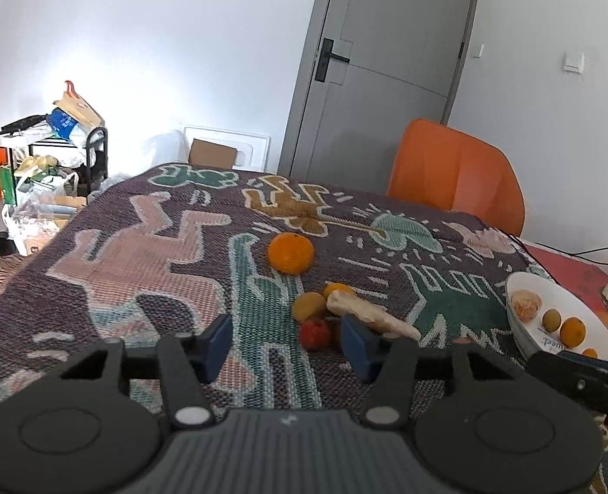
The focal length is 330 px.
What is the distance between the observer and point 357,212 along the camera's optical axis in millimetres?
455

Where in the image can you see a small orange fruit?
[336,286]

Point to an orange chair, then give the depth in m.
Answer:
[458,175], 0.837 m

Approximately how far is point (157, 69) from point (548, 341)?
5.980 ft

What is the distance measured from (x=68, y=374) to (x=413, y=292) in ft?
1.026

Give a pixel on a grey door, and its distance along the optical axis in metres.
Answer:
(384,62), 1.471 metres

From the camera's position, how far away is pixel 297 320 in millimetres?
246

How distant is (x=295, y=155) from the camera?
170.0 centimetres

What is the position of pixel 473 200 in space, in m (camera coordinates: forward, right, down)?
(0.844, 0.492, -0.134)

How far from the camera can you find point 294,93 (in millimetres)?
1525

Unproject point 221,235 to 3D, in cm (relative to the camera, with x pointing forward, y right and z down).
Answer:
(33.3, -8.6, -1.2)

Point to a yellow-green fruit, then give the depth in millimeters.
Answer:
[308, 306], 245 millimeters

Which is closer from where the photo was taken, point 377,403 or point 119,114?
point 377,403

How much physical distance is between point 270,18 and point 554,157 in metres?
1.418

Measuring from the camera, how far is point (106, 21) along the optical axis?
1.168 metres

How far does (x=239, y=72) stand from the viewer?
1.446 m

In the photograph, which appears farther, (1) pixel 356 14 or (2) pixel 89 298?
(1) pixel 356 14

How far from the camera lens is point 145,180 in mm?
406

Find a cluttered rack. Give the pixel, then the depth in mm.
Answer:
[52, 157], 1325 mm

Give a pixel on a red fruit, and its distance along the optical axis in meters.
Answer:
(315,333), 0.225 meters

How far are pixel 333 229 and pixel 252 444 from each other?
359mm

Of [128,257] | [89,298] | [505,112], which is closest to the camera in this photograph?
[89,298]

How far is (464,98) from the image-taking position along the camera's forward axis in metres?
1.490
